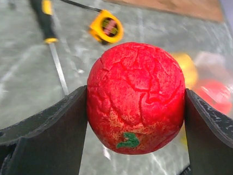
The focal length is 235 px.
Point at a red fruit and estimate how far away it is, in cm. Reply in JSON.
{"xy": [135, 81], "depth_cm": 12.2}
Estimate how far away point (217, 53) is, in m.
0.691
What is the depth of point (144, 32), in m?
0.514
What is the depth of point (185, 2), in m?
0.632
